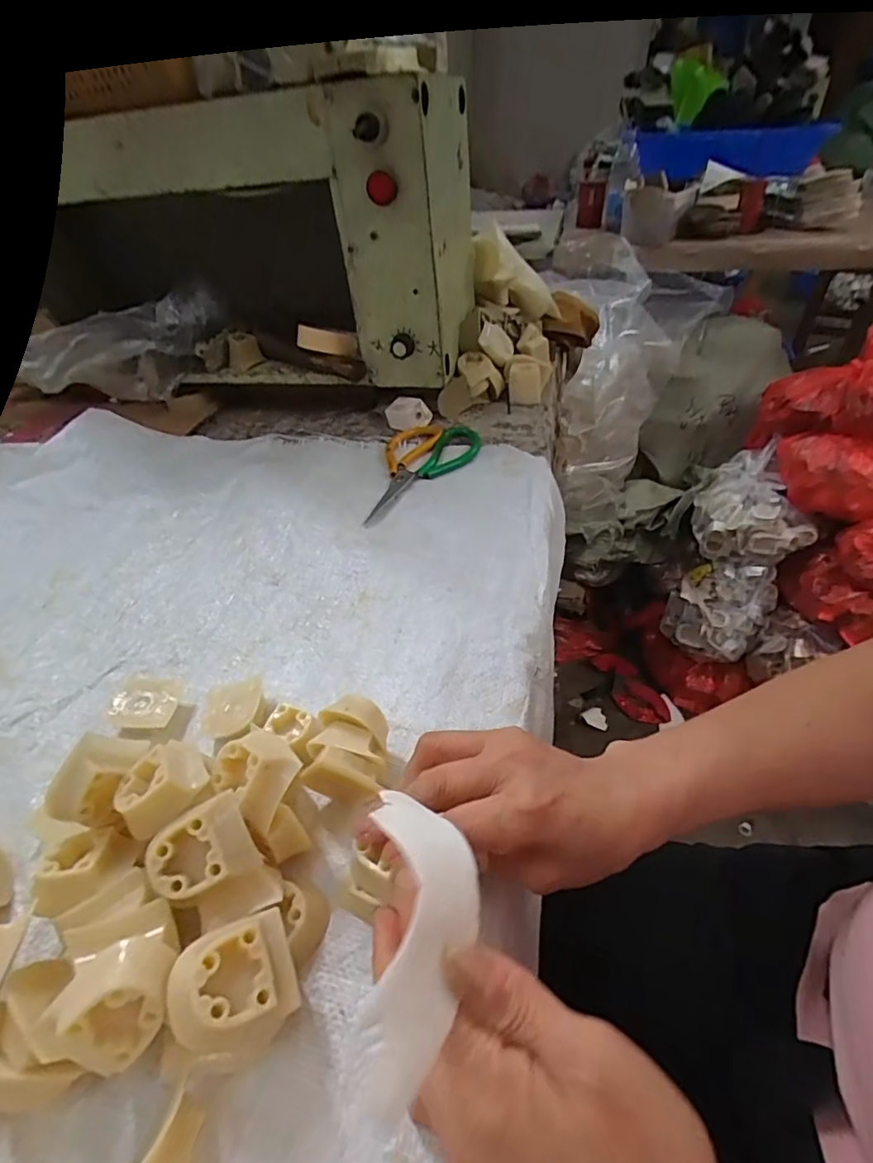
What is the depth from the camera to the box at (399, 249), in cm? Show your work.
Opposite edges: (393, 76), (409, 388)
Real size parallel to the image plane ≈ 34.7 cm
Size in pixels = √((409 − 393)² + (388 − 76)²) = 312 px
Focal length ≈ 550 px
Depth = focal length × real size / size in pixels = 550 × 34.7 / 312 = 61.2 cm
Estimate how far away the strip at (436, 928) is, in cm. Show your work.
Opposite edges: (415, 800), (392, 1123)
Real size parallel to the image plane ≈ 11.3 cm
Size in pixels = √((415 − 392)² + (1123 − 800)²) = 324 px
Depth = focal length × real size / size in pixels = 550 × 11.3 / 324 = 19.2 cm
